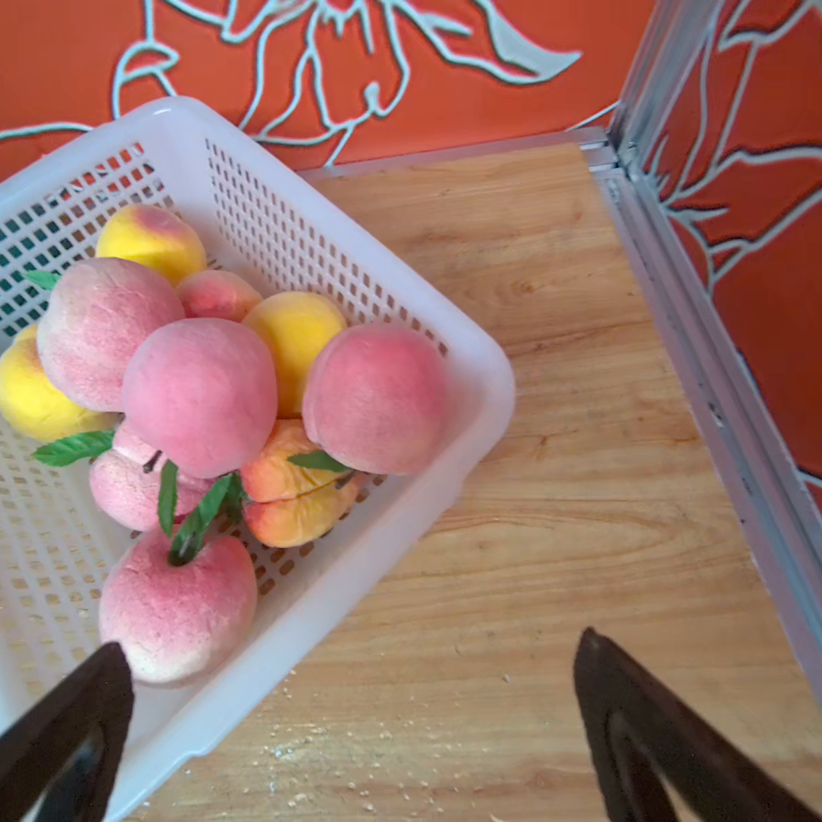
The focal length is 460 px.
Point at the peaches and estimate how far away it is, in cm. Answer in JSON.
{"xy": [202, 398], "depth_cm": 20.6}
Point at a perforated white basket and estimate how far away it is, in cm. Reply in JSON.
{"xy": [174, 107], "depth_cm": 34.6}
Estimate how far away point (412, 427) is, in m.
0.214
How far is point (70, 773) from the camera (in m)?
0.080
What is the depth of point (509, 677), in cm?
26.0
